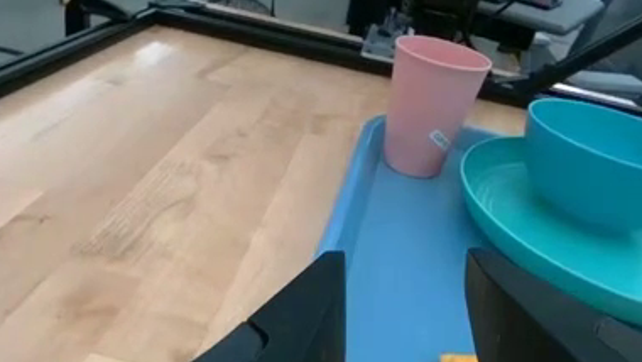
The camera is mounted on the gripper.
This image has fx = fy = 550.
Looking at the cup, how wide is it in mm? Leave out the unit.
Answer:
65
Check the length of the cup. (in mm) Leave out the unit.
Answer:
122
